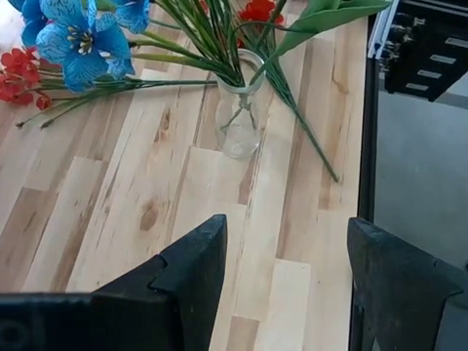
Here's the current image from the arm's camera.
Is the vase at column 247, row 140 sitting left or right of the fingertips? left
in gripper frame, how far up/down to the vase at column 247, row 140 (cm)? down by 3.9 cm
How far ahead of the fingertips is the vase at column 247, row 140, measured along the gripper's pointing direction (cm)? 30.4 cm
